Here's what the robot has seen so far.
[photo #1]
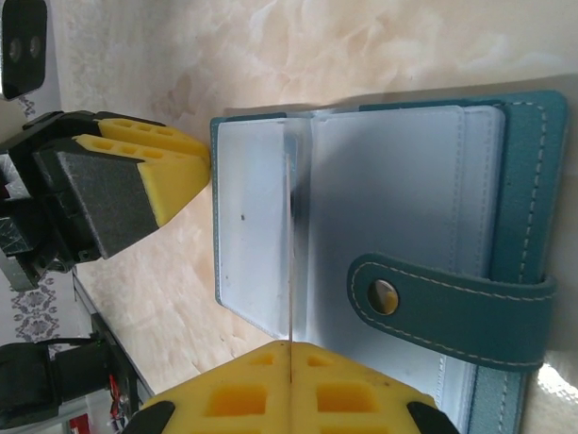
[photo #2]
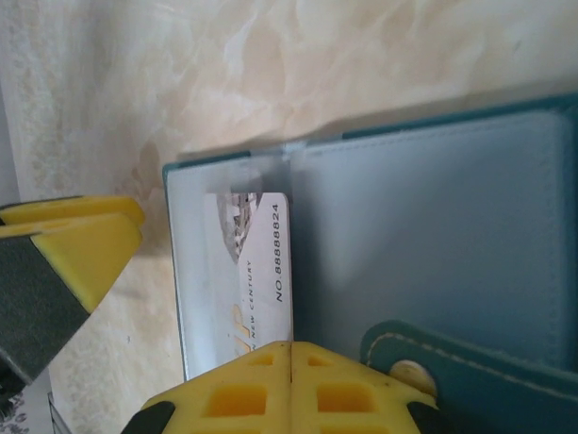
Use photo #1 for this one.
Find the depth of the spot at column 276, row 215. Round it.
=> From where the picture was taken, the spot at column 276, row 215 is about 16 cm away.
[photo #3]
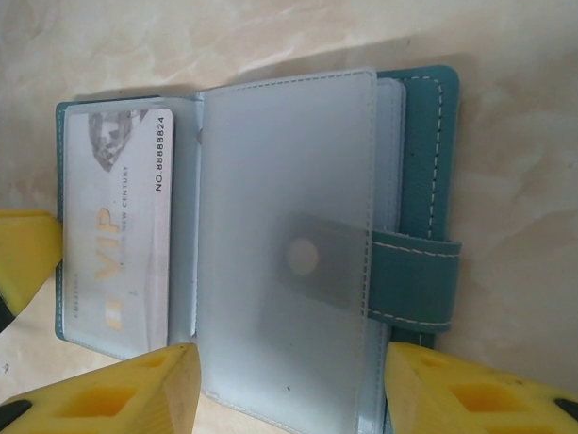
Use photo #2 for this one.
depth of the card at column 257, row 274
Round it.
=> The camera is separated from the card at column 257, row 274 by 10 cm.
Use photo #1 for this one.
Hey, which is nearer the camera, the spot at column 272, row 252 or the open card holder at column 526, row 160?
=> Comparing how far the spot at column 272, row 252 and the open card holder at column 526, row 160 are from the camera, the nearer is the open card holder at column 526, row 160.
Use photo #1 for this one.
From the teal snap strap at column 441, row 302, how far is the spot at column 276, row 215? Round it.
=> The straight-line distance between the teal snap strap at column 441, row 302 and the spot at column 276, row 215 is 8 cm.
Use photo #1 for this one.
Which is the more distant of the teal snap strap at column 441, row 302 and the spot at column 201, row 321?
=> Of the teal snap strap at column 441, row 302 and the spot at column 201, row 321, the one with the larger depth is the spot at column 201, row 321.
